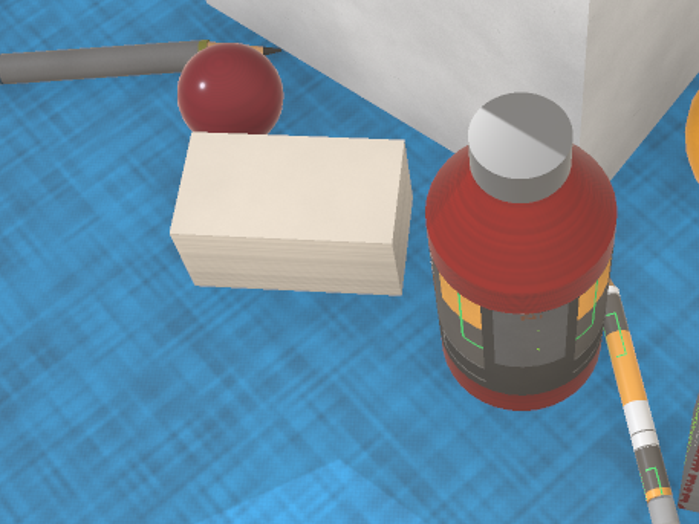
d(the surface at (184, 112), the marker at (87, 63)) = 7 cm
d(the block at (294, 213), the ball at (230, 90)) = 6 cm
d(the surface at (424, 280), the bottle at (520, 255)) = 12 cm
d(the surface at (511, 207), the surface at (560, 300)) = 4 cm
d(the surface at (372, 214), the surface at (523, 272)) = 10 cm
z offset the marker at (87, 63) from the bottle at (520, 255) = 18 cm
